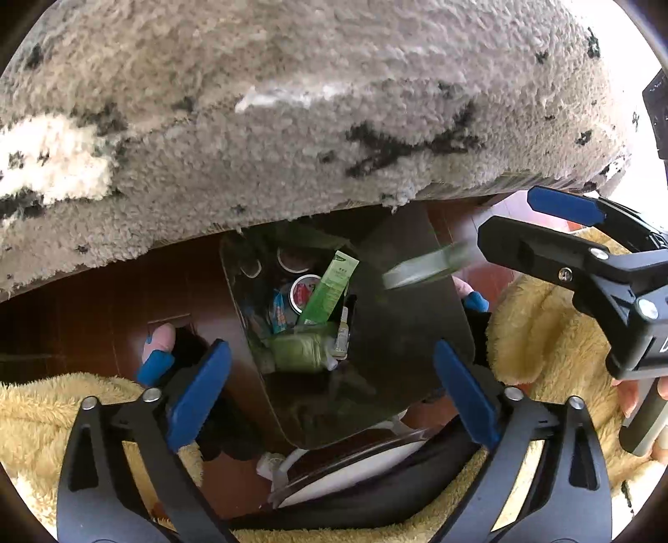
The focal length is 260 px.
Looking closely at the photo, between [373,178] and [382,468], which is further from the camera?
[382,468]

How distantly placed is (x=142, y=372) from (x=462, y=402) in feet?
1.190

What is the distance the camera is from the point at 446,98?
0.298 ft

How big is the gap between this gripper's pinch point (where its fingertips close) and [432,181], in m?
0.123

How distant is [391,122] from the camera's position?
101 millimetres

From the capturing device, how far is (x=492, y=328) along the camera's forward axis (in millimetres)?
308

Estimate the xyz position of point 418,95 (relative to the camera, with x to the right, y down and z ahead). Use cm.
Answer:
(3.6, -7.4, 8.7)

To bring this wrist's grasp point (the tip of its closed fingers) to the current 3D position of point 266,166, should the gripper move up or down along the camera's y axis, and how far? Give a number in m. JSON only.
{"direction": "up", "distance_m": 0.081}

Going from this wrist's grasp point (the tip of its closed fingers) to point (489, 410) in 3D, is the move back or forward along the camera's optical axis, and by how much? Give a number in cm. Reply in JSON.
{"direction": "back", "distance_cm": 7.0}

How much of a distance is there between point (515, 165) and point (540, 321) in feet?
0.671

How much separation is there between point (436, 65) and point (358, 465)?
325 millimetres

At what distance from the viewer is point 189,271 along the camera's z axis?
39.9 cm

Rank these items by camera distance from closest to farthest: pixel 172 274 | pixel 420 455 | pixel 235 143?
pixel 235 143 → pixel 420 455 → pixel 172 274

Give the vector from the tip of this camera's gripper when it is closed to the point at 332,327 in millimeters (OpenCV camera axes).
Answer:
(-3, 53, 250)

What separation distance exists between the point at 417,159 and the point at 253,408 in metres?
0.433

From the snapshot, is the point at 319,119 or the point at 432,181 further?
the point at 432,181

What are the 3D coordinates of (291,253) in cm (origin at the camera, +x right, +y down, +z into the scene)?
(-6.9, -2.4, 40.4)

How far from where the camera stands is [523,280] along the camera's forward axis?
29.3 centimetres

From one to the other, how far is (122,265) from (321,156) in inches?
19.13

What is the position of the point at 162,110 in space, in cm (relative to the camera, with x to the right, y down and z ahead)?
(-5.7, -5.2, 5.8)

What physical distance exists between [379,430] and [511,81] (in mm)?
402

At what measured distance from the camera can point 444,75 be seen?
7.7cm

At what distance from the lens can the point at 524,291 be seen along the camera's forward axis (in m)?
0.286

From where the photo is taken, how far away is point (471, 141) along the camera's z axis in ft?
0.414

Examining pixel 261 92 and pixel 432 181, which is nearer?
pixel 261 92

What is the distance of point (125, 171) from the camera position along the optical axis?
0.234 feet

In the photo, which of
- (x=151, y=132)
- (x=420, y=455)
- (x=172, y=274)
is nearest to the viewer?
(x=151, y=132)
